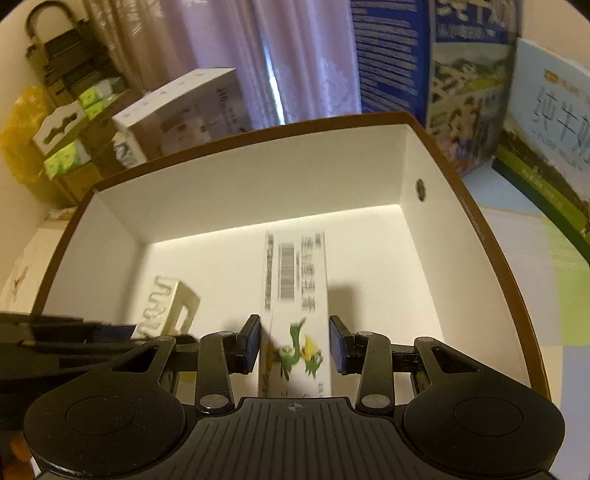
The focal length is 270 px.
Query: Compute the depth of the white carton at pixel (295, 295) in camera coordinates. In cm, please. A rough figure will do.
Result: About 14 cm.
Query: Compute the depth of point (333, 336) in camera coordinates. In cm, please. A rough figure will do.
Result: About 12 cm.
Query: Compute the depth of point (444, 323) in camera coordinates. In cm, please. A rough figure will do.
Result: About 20 cm.
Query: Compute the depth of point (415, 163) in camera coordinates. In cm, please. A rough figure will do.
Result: About 22 cm.
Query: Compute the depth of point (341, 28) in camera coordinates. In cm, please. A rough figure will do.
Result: About 83 cm.
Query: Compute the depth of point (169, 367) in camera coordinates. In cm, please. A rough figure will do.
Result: About 7 cm.
